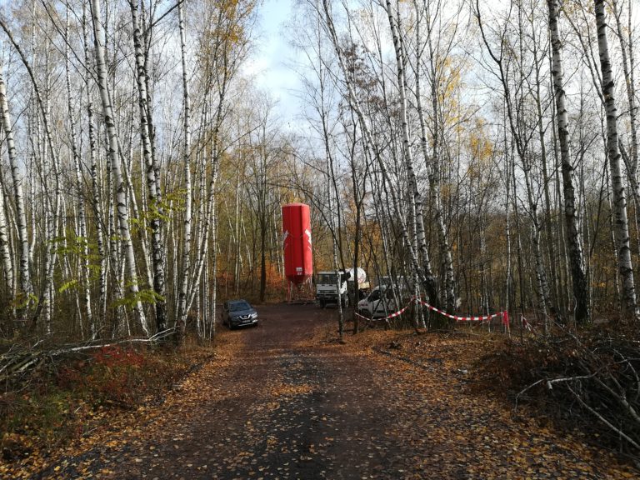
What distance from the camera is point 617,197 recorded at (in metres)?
6.20

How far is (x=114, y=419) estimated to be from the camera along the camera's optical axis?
517 cm

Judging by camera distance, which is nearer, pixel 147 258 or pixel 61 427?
pixel 61 427

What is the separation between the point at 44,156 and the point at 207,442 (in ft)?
39.9

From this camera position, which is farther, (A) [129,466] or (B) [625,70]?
(B) [625,70]

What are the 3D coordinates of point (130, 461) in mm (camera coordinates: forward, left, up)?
(3967, 1896, -2212)

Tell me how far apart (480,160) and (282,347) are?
12642 mm

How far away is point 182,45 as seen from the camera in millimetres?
9188

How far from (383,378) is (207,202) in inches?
282

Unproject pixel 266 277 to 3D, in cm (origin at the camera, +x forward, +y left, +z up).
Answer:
(3050, 413, -292)

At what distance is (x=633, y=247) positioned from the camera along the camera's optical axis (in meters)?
14.4

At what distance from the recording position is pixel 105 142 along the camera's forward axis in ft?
41.7

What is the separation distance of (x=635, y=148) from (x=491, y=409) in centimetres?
1017

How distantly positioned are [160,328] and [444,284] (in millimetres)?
7798

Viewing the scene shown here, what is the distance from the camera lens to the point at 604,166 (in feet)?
33.9

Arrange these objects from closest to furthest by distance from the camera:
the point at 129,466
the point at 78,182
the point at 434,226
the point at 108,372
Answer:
1. the point at 129,466
2. the point at 108,372
3. the point at 78,182
4. the point at 434,226

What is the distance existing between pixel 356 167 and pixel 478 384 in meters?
9.93

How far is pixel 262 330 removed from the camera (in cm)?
1728

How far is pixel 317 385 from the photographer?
675cm

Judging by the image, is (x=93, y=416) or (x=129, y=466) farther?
(x=93, y=416)

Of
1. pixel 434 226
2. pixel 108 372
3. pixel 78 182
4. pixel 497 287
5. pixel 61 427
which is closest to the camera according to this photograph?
pixel 61 427

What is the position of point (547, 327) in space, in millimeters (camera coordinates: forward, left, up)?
(6016, -3443, -1333)

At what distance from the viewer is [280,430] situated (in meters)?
4.63
